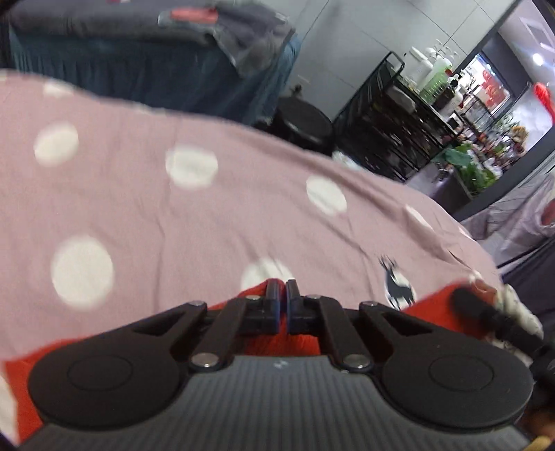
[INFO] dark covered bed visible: Yes.
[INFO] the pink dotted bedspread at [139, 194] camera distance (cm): 25.6
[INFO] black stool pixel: [302, 121]
